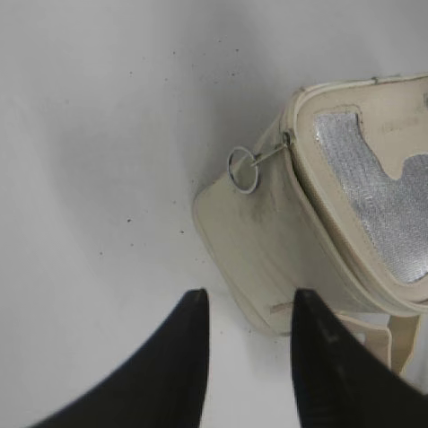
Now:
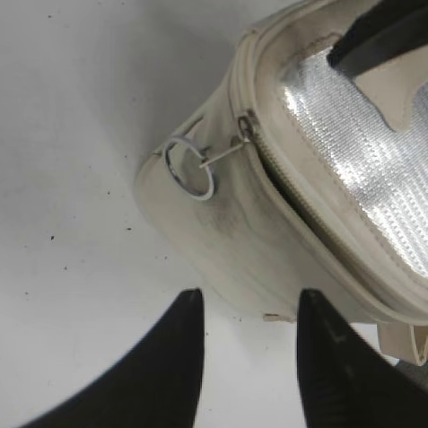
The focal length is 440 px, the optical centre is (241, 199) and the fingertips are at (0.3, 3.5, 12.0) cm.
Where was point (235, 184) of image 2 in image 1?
[272, 179]
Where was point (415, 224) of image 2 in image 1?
[394, 241]
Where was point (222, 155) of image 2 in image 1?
[268, 156]
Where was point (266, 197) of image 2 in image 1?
[291, 187]
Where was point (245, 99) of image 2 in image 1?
[289, 122]
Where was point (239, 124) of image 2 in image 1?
[282, 136]
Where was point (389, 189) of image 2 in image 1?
[379, 212]
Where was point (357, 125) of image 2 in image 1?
[361, 164]
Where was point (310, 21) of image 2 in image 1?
[339, 94]
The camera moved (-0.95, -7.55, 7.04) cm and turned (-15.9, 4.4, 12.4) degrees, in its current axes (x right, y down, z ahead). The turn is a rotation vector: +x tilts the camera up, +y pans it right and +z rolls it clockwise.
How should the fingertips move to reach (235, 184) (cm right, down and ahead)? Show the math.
In image 1: (272, 179)
Lens distortion: small
With the camera's turn undone = (272, 179) rotated by (15.9, -4.4, -12.4) degrees = (220, 50)
Disparity in y = 50 - 184 = -134 px
Pixels from centre = 50 - 199 = -149 px
Depth = (focal length * move down - pixels from centre * move ahead) / disparity = (440 * (-7.55) - (-149) * 7.04) / (-134) = (-3322 - (-1048.96)) / (-134) = -2273.04 / (-134) = 17.0 cm
Right of the camera = (x - centre x) * depth / focal length = (235 - 241) * 17.0 / 440 = -0.2 cm
Down from the camera = (y - centre y) * depth / focal length = (184 - 199) * 17.0 / 440 = -0.6 cm
From the fingertips = (right, down, depth) - fingertips = (-0.2, -0.6, 17.0) - (0.3, 3.5, 12.0) = (-0.5, -4.1, 5.0) cm
Between the fingers? no
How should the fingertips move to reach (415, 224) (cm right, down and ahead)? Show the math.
In image 1: (394, 241)
Lens distortion: small
With the camera's turn undone = (394, 241) rotated by (15.9, -4.4, -12.4) degrees = (352, 89)
Disparity in y = 89 - 224 = -135 px
Pixels from centre = 89 - 199 = -110 px
Depth = (focal length * move down - pixels from centre * move ahead) / disparity = (440 * (-7.55) - (-110) * 7.04) / (-135) = (-3322 - (-774.4)) / (-135) = -2547.6 / (-135) = 18.9 cm
Right of the camera = (x - centre x) * depth / focal length = (415 - 241) * 18.9 / 440 = 7.5 cm
Down from the camera = (y - centre y) * depth / focal length = (224 - 199) * 18.9 / 440 = 1.1 cm
From the fingertips = (right, down, depth) - fingertips = (7.5, 1.1, 18.9) - (0.3, 3.5, 12.0) = (7.2, -2.4, 6.9) cm
Between the fingers? no
